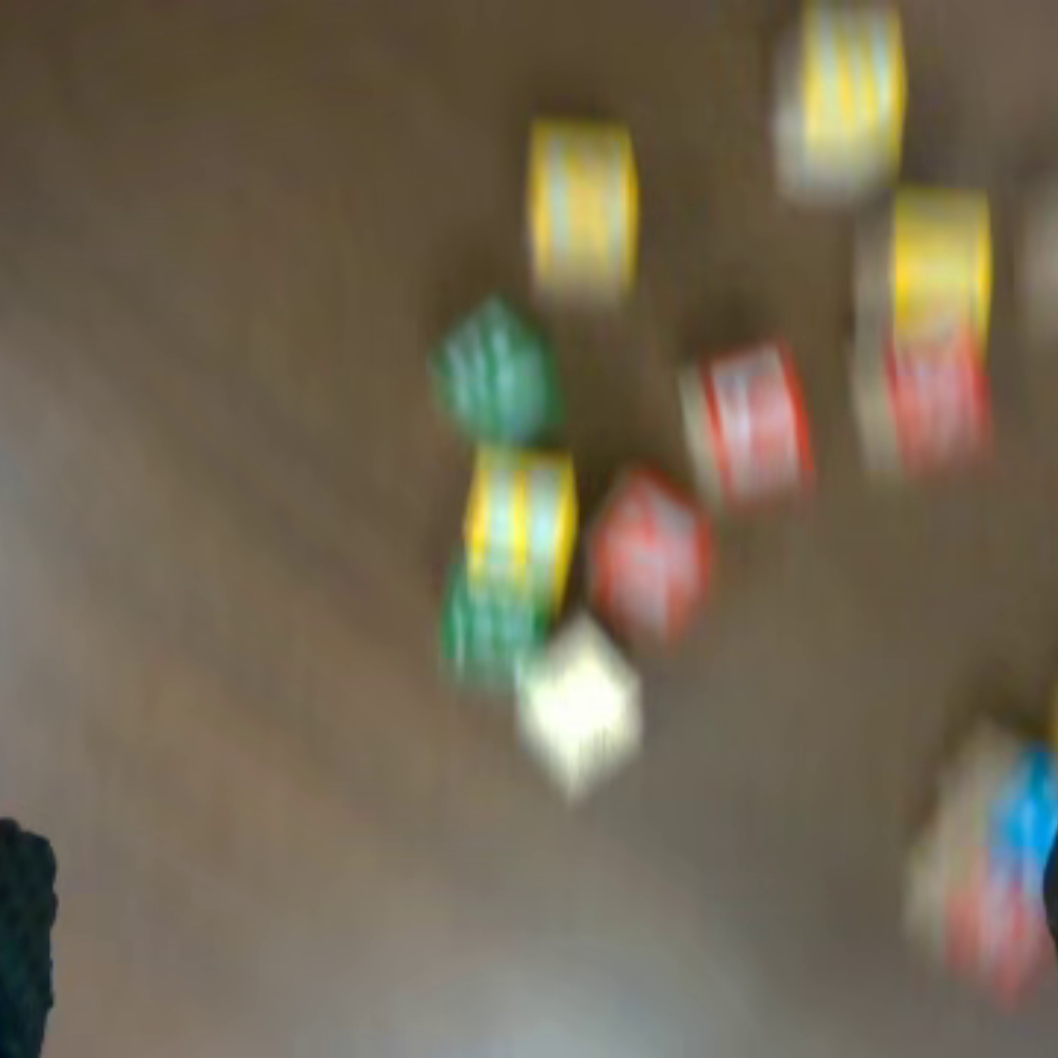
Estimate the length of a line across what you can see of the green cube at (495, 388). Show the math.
Actual size ~ 3.6 cm
Edges: (459, 424), (543, 341)
Size in pixels = sqrt((543 - 459)**2 + (424 - 341)**2) = 118 px
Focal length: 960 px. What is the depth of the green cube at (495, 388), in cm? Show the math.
Distance from the camera = focal length * actual size / size in pixels = 960 * 3.6 / 118 = 29.3 cm
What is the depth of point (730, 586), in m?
0.331
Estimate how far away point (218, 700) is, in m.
0.325
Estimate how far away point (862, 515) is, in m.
0.332
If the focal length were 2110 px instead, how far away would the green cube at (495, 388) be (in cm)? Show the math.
Distance from the camera = focal length * actual size / size in pixels = 2110 * 3.6 / 118 = 64.4 cm
